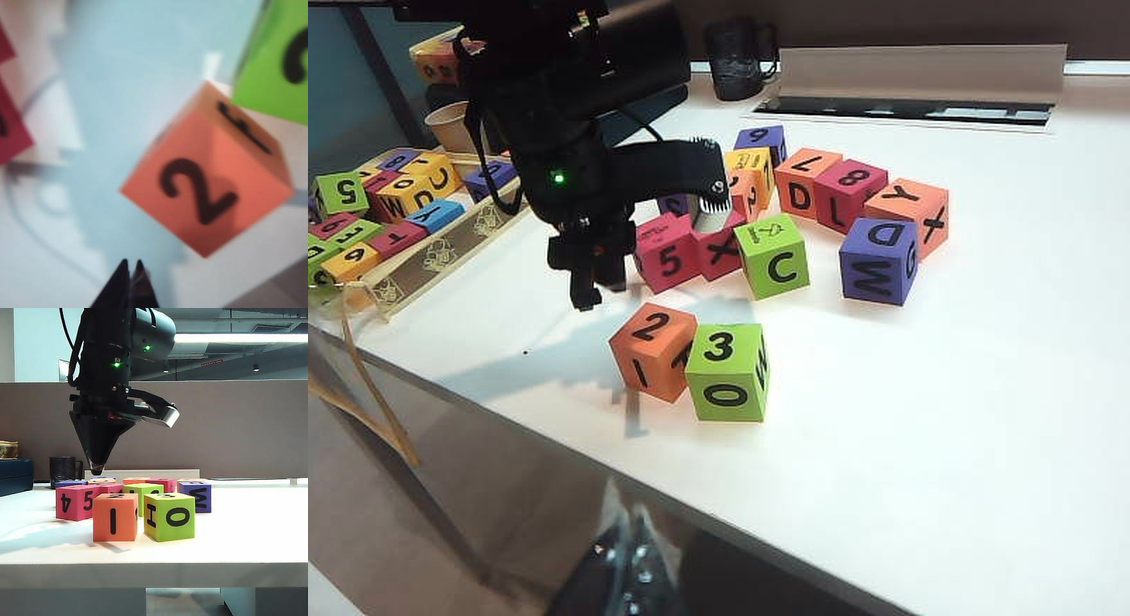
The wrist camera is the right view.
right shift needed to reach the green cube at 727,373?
Yep
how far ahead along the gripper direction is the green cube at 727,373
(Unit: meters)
0.278
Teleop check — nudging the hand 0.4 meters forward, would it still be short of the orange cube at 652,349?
Nope
